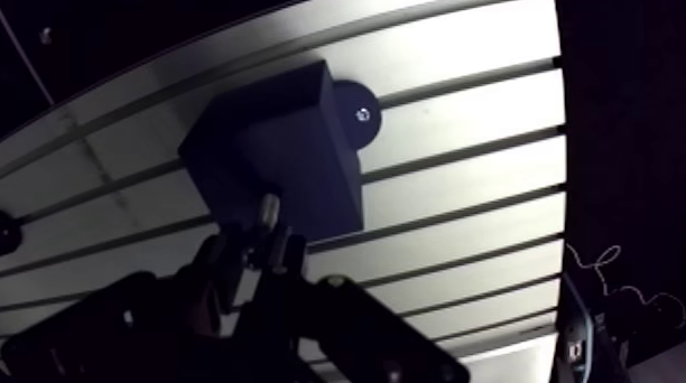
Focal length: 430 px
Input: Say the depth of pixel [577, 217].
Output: ~156.1 centimetres
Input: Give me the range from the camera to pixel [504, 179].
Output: ~29.2 centimetres
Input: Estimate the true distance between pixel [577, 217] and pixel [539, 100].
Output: ~155.3 centimetres
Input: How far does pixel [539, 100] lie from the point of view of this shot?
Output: ~25.7 centimetres
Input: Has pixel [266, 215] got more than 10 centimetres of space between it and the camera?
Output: Yes
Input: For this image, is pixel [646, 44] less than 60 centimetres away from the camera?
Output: No
